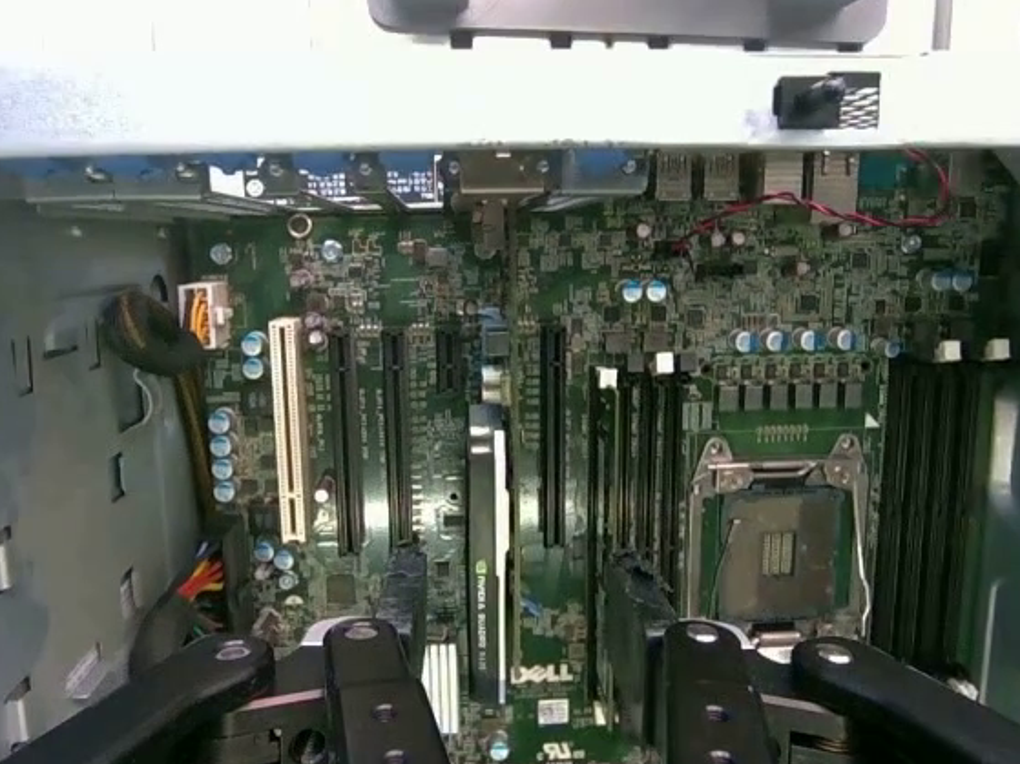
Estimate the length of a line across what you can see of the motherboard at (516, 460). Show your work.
Real size ≈ 27.4 cm
Endpoints: (212, 460), (884, 460)
Size in pixels = 884 − 212 = 672 px
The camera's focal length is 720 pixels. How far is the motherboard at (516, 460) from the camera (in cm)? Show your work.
Depth = focal length × real size ÷ size in pixels = 720 × 27.4 ÷ 672 = 29.4 cm
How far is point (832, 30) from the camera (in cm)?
28.8
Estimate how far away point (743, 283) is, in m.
0.28
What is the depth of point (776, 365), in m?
0.29
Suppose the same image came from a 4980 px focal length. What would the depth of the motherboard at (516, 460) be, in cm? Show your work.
Depth = focal length × real size ÷ size in pixels = 4980 × 27.4 ÷ 672 = 203.1 cm
